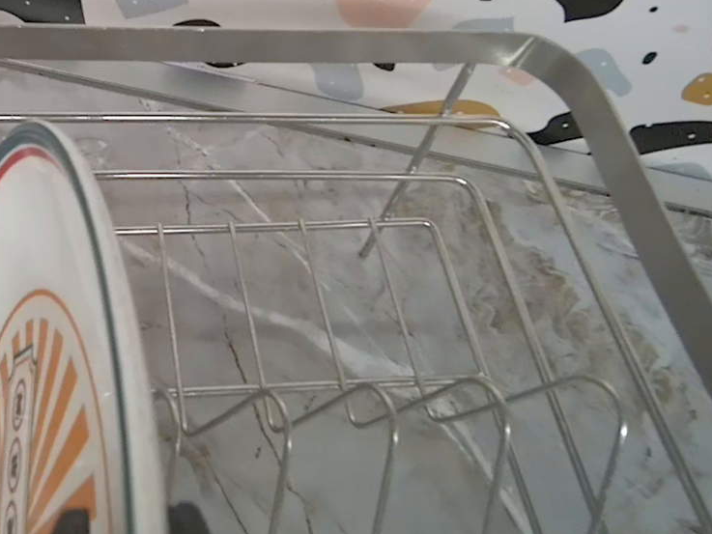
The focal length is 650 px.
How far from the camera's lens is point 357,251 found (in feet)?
1.047

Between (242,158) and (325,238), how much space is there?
0.054m

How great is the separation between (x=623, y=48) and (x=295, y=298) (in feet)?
0.660

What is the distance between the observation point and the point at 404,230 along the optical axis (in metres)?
0.334

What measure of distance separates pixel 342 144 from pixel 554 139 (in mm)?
134

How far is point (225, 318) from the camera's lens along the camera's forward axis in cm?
27.9

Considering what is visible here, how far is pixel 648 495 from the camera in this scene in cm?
32.2

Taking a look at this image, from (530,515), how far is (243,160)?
17.6 centimetres

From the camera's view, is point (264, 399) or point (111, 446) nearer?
point (111, 446)

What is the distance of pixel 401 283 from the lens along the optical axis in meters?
0.320

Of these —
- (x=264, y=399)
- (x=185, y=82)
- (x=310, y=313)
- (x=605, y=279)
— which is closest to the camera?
(x=264, y=399)

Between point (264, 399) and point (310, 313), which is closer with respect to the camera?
point (264, 399)

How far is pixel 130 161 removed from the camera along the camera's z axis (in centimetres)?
29.2

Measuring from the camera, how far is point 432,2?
0.333m

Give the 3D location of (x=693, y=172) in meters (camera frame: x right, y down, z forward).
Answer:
(0.177, -0.055, 0.447)

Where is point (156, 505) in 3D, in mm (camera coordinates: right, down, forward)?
(-20, 23, 67)

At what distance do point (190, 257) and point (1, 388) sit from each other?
0.136m

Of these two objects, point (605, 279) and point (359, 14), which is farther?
point (605, 279)

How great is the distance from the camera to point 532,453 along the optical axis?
1.014 ft

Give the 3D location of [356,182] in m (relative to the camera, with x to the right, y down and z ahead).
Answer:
(-0.002, -0.040, 0.336)

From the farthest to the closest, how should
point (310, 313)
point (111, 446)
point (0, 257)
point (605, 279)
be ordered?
point (605, 279) → point (310, 313) → point (0, 257) → point (111, 446)

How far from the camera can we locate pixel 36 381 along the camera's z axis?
136 mm

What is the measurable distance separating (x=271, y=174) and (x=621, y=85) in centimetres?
18.8
